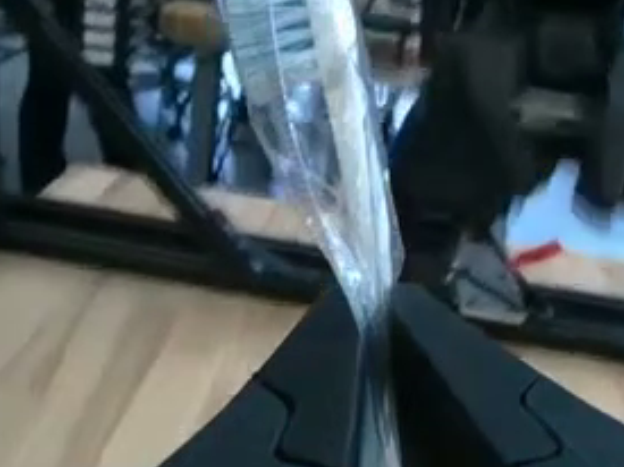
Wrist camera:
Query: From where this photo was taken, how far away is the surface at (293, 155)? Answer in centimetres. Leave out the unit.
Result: 9.7
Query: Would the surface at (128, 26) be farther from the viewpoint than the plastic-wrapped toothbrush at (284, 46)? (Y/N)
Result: Y
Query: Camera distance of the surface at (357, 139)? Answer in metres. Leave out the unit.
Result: 0.098
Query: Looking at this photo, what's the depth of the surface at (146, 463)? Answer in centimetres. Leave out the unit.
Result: 42.0
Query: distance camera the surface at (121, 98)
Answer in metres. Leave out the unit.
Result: 0.534
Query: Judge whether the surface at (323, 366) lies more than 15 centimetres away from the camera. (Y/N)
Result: N
